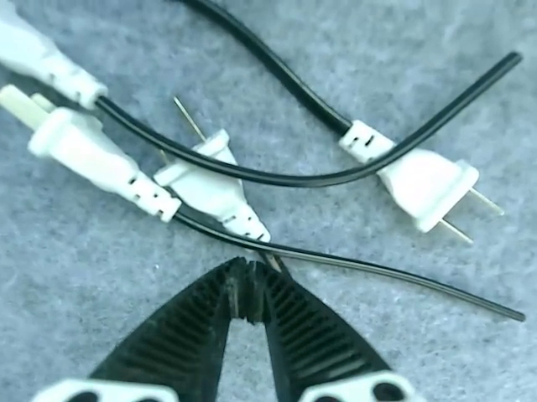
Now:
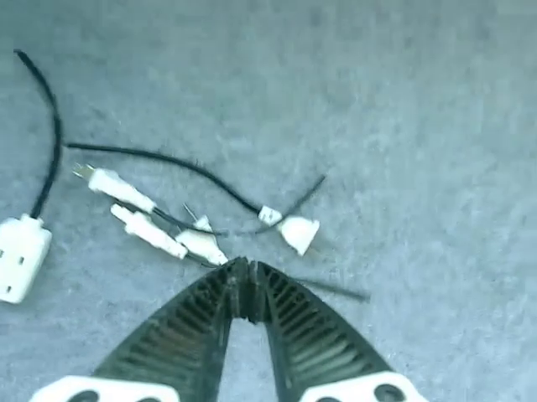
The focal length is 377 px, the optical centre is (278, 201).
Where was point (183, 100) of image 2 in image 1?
out of view
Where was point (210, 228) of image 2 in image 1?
[231, 158]
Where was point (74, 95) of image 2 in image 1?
out of view
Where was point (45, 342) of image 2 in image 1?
out of view
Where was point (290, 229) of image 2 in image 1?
[408, 175]
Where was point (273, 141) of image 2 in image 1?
out of view
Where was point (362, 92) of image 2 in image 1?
out of view
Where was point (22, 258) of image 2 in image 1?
out of view
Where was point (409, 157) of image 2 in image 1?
out of view
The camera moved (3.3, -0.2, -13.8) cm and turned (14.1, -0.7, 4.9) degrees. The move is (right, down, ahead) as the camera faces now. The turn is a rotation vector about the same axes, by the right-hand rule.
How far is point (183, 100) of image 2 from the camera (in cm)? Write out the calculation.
In image 1: out of view, so can't triangulate
Depth ≈ 24.9 cm
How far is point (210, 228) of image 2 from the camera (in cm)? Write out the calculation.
In image 1: (231, 158)
Lens distortion: small
With the camera's turn undone = (231, 158) rotated by (-14.1, 0.7, -4.9) degrees = (236, 255)
Parallax in y = 255 - 228 = 27 px
Pixels from centre = 255 - 201 = 54 px
Depth = (focal length * move down - pixels from centre * move ahead) / parallax = (377 * (-0.2) - 54 * (-13.8)) / 27 = (-75.4 - (-745.2)) / 27 = 669.8 / 27 = 24.8 cm
